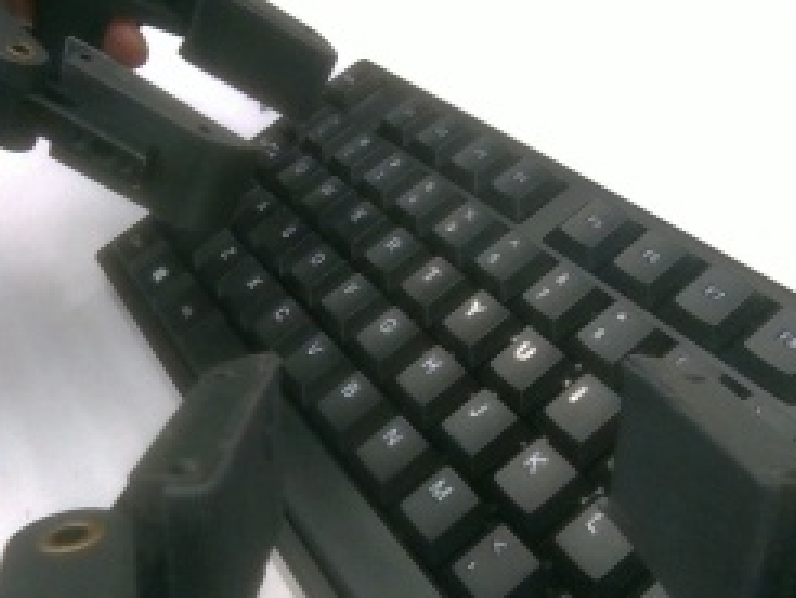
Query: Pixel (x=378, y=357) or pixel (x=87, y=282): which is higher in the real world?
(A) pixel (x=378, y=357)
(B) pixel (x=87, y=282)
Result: A
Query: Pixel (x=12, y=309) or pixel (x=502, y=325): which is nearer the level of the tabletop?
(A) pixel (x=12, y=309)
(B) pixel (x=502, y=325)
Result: A
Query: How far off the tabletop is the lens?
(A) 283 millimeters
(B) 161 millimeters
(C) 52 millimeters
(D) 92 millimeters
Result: B
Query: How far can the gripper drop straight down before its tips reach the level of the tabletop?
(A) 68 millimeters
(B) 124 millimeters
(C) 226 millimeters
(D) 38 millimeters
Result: A
